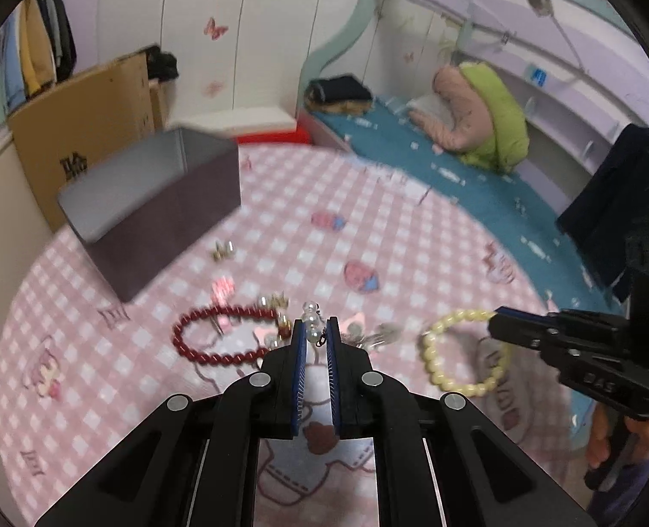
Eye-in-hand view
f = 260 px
**Question:** Judging by depth only, is the point at column 182, row 187 nearer to the viewer than the point at column 477, row 194? Return JSON.
**Answer:** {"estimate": true}

**Question:** Is the point at column 247, row 73 more distant from the camera than 46 centimeters? Return JSON.
**Answer:** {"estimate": true}

**Question:** From the camera's point of view, which is nearer: the point at column 403, row 235 or the point at column 504, row 405? Return JSON.
**Answer:** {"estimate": "point at column 504, row 405"}

**Question:** Guess how far the point at column 271, row 250 is from the lens. I need it in centimeters. Return JSON.
**Answer:** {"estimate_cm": 21.3}

**Question:** The point at column 405, row 190 is how far from the camera (centimeters)? Return JSON.
**Answer:** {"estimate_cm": 30.9}

**Question:** Estimate the true distance between the point at column 403, row 235 and the point at column 477, row 194. I need it in centimeters. Return JSON.
**Answer:** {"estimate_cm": 96.6}

